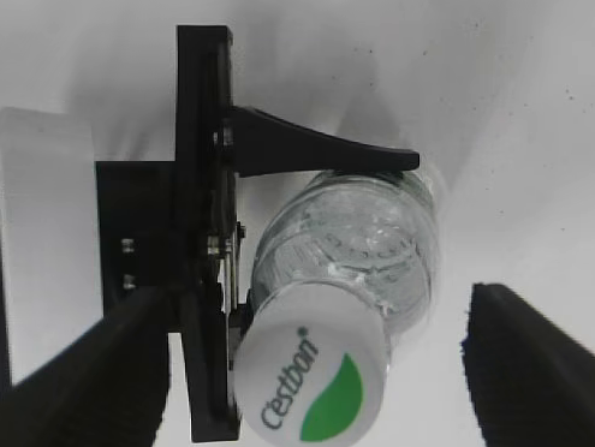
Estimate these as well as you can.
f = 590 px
Of point (498, 200) and the bottle at (352, 239), which one is farther from the camera? point (498, 200)
Which lies at a shorter distance from the camera: point (204, 356) or the cap at (313, 386)? cap at (313, 386)
depth of point (5, 47)
Report lengths in cm. A rough figure will do. Number only. 31
I'm wondering how far the bottle at (352, 239) is from the cap at (313, 386). Report lengths in cm. A rough figure will do. Number only. 6
